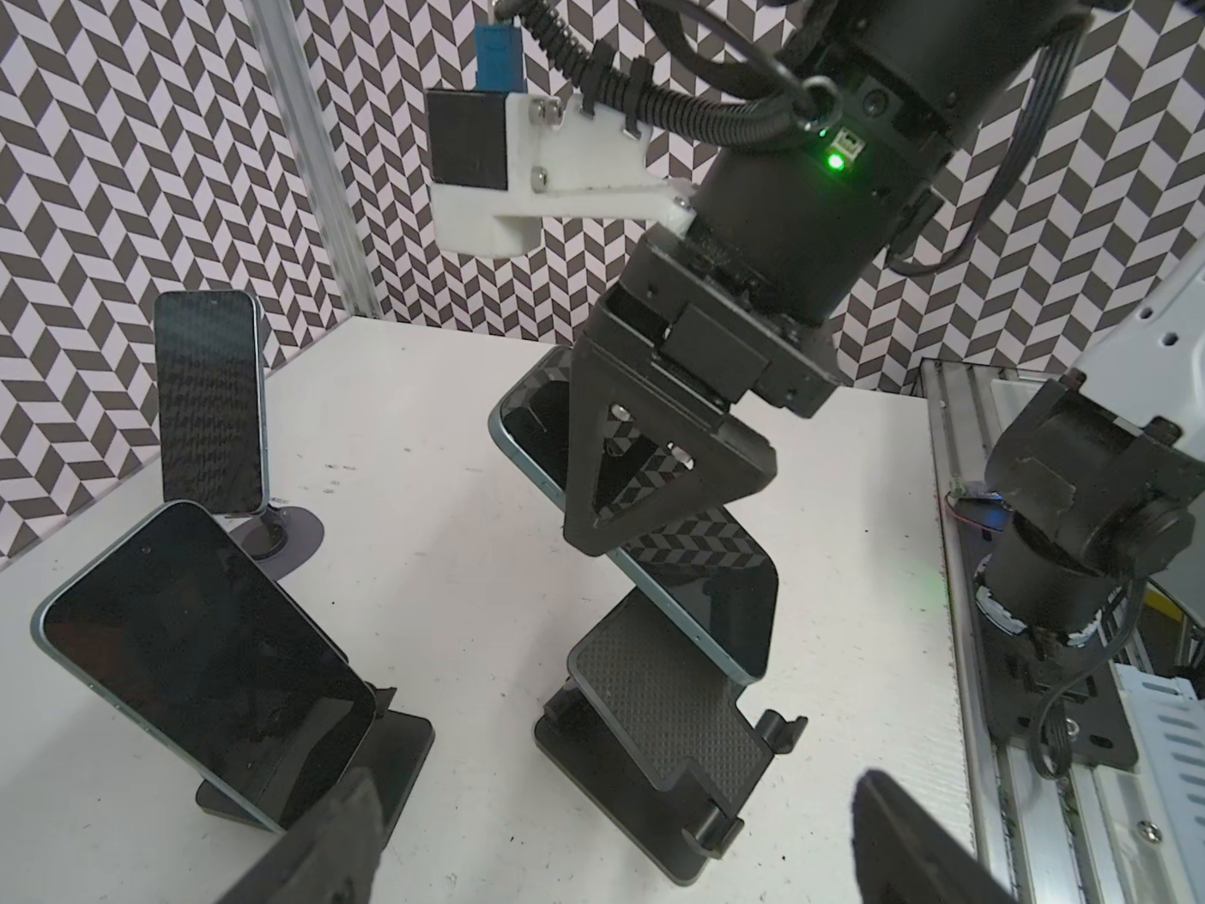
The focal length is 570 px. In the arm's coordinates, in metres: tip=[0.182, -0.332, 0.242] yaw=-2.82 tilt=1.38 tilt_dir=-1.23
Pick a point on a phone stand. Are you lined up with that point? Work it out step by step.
Phone stand: at (663, 744)
Going straight down, the gripper lands: below the image
Offset right in the image ~ 0.017 m
Offset up in the image ~ 0.084 m
Image right, in the arm's axes = (cos(yaw), sin(yaw)) = (cos(-2.82), sin(-2.82)) = (-0.949, -0.316)
Image up, in the arm's axes = (-sin(yaw), cos(yaw)) = (0.316, -0.949)
Move = offset right * image right + offset up * image up = 0.017 * (-0.949, -0.316) + 0.084 * (0.316, -0.949) = (0.010, -0.085) m
New position = tip + move = (0.182, -0.332) + (0.010, -0.085) = (0.192, -0.417) m
Distance to move = sqrt(0.010**2 + (-0.085)**2) = 0.086 m
Lined up (within 0.02 m)? 0.086 >= 0.02, so no
